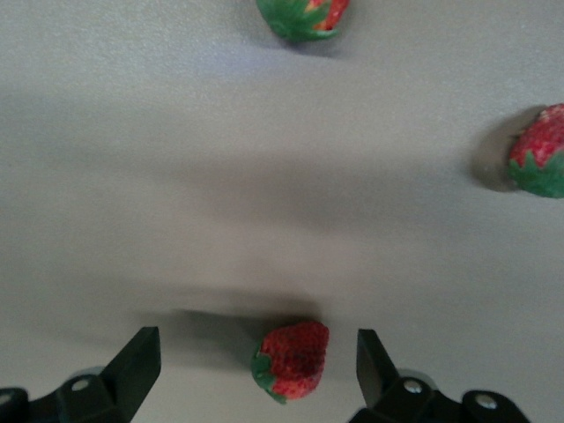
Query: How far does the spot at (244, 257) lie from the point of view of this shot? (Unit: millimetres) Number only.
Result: 155
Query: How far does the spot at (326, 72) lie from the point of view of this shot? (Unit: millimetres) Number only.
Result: 134
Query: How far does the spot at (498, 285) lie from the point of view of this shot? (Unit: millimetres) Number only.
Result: 161
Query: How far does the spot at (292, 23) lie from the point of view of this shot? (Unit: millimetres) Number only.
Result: 111
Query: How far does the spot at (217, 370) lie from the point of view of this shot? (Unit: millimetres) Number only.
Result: 172
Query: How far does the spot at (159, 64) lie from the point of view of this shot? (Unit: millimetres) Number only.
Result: 132
